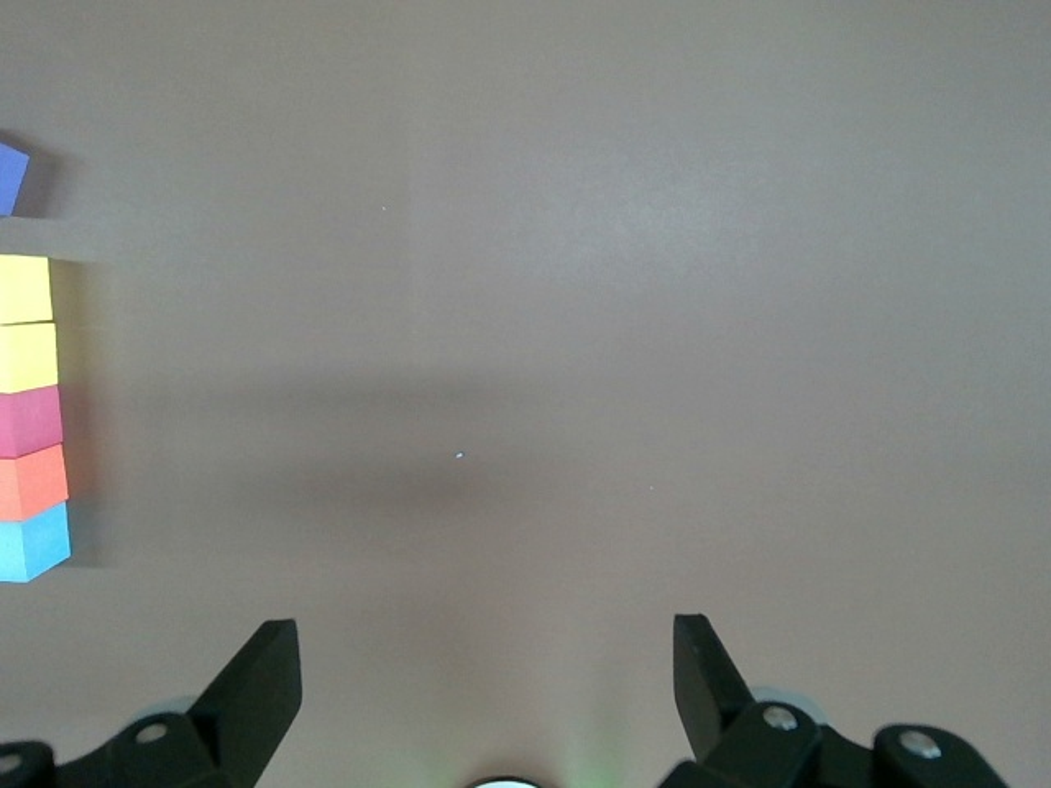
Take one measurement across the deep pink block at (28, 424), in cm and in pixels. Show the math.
True span: about 5.9 cm
Endpoints: (25, 390), (32, 452)
Span in pixels = sqrt((32 - 25)^2 + (452 - 390)^2) = 62 px
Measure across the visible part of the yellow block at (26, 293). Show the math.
True span: about 6.0 cm
Endpoints: (26, 256), (26, 322)
Span in pixels = 322 - 256 = 66 px
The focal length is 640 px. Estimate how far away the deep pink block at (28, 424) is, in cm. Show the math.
Distance from the camera = focal length * true span / span in pixels = 640 * 5.9 / 62 = 60.9 cm
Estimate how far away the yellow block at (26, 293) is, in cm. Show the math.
Distance from the camera = focal length * true span / span in pixels = 640 * 6.0 / 66 = 58.2 cm
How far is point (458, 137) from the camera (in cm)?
58.3
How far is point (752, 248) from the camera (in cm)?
60.0
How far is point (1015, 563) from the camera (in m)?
0.652
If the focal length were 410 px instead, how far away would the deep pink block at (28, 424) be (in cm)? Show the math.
Distance from the camera = focal length * true span / span in pixels = 410 * 5.9 / 62 = 39.0 cm
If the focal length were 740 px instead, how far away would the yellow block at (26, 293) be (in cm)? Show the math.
Distance from the camera = focal length * true span / span in pixels = 740 * 6.0 / 66 = 67.3 cm
